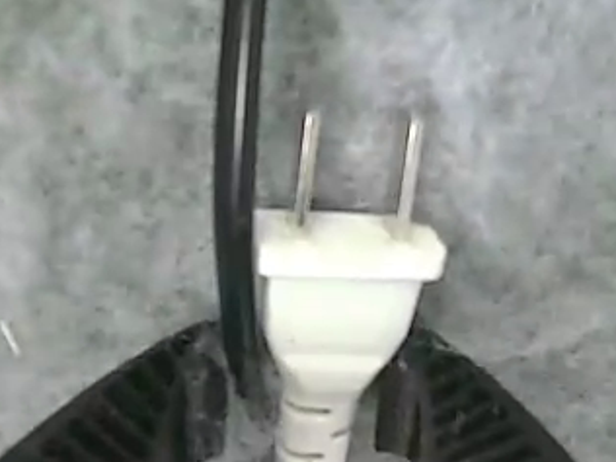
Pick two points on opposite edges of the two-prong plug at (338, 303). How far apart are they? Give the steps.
Real size ≈ 1.8 cm
Endpoints: (262, 303), (416, 303)
Size in the image = 416 - 262 = 154 px
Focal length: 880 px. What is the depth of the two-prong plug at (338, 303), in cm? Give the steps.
Distance = focal length · real size / size in the image = 880 · 1.8 / 154 = 10.3 cm
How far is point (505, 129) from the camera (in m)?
0.108
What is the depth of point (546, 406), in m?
0.123
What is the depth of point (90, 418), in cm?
10.1
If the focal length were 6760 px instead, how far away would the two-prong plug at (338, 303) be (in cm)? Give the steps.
Distance = focal length · real size / size in the image = 6760 · 1.8 / 154 = 79.0 cm
